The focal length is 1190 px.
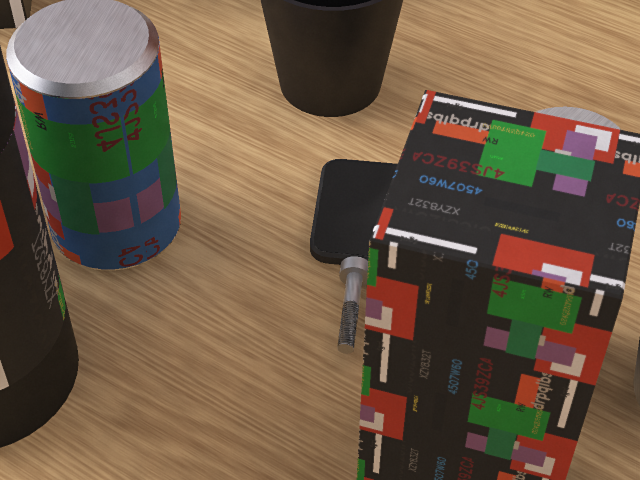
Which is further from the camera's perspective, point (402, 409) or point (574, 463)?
point (574, 463)

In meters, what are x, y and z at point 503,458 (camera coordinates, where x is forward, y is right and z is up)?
(0.409, 0.063, -0.075)

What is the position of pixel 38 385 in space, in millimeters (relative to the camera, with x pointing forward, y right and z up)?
(512, -121, -62)

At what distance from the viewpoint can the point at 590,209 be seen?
0.35 meters

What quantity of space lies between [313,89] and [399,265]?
309 millimetres

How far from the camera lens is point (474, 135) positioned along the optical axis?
0.37 meters

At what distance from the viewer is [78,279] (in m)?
0.59

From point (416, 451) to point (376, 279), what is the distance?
0.301 feet

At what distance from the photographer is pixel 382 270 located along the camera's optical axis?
354mm

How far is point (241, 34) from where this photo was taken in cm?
70.9

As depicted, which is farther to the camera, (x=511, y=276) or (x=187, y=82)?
(x=187, y=82)

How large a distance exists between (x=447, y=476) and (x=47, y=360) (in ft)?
0.61

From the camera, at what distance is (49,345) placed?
1.661 ft

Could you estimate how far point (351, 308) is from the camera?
22.05 inches

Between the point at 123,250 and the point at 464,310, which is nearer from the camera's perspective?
the point at 464,310

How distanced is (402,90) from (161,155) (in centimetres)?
18.0

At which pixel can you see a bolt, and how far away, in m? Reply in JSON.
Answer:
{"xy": [351, 301], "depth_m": 0.563}

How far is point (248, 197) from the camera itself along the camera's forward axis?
622 mm
